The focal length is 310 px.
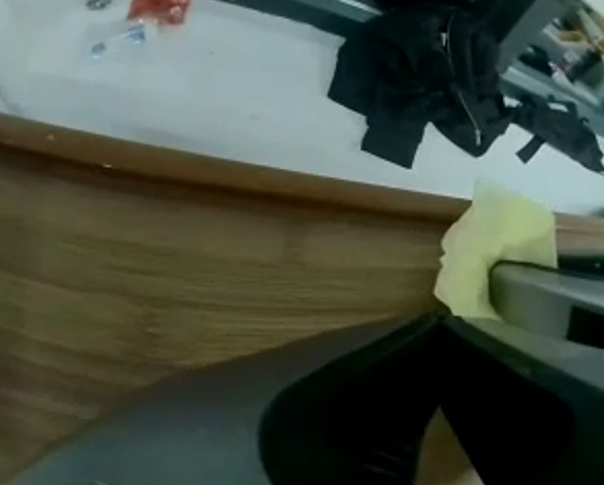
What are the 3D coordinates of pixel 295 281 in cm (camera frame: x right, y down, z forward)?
(-0.3, 1.6, 13.4)

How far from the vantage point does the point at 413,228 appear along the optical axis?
14.8 centimetres

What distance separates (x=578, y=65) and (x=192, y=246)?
5.103 feet

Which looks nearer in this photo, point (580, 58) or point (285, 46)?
point (285, 46)

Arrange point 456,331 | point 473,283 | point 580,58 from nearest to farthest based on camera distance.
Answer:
1. point 456,331
2. point 473,283
3. point 580,58

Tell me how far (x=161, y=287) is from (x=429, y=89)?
56.0 centimetres

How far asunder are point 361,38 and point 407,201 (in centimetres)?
53.2

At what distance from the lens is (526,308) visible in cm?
10.7

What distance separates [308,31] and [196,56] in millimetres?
241

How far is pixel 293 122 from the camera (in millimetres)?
514

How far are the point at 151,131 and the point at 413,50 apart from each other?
1.492 ft

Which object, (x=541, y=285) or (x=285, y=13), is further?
(x=285, y=13)

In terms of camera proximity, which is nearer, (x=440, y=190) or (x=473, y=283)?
(x=473, y=283)

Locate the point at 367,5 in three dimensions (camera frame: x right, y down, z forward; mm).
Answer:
(117, -566, 610)

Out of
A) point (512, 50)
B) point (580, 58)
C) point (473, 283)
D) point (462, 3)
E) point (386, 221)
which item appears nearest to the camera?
point (473, 283)

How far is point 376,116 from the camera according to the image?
1.695 feet

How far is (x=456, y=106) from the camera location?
53.2cm

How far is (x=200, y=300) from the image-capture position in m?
0.127

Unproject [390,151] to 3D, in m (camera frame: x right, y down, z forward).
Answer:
(0.151, -0.160, 0.524)

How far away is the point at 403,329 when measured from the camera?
0.320ft

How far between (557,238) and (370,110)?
439 millimetres

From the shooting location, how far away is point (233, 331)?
126 mm

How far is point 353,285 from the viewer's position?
5.41 inches
